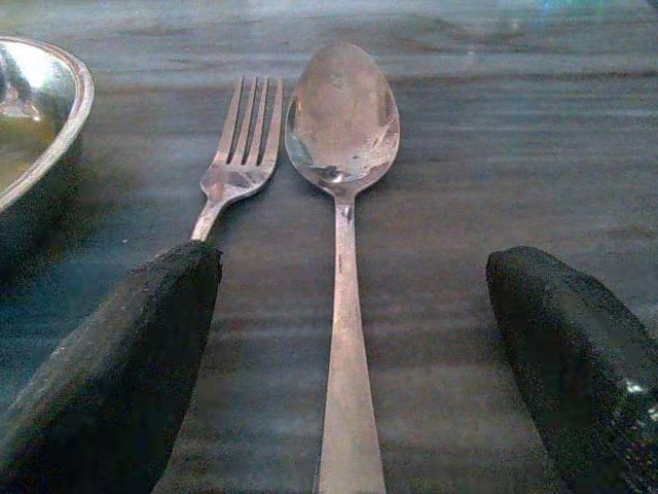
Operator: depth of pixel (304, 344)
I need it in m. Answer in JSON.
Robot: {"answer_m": 0.096}
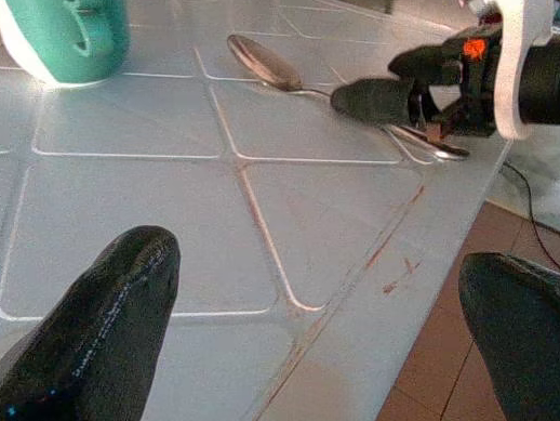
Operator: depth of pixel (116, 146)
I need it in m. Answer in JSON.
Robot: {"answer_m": 0.252}
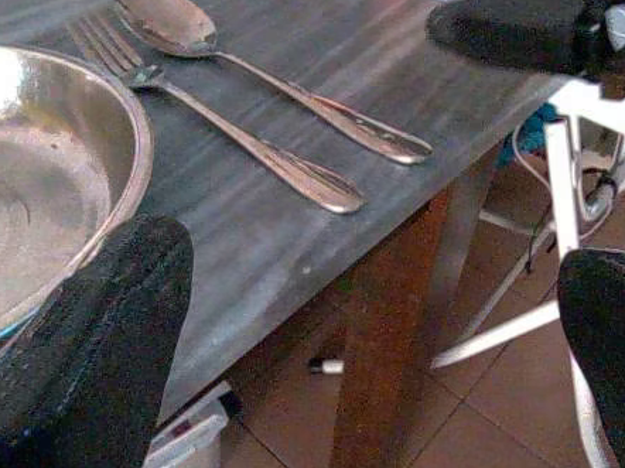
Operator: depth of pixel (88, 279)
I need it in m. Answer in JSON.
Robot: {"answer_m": 0.077}
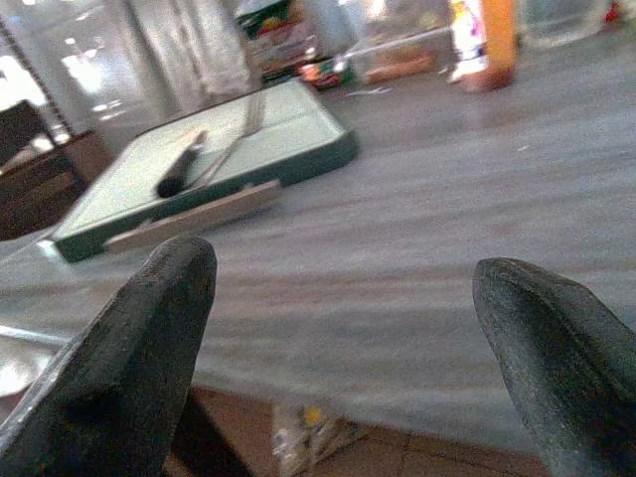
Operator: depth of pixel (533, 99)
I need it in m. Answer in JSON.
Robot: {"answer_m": 0.343}
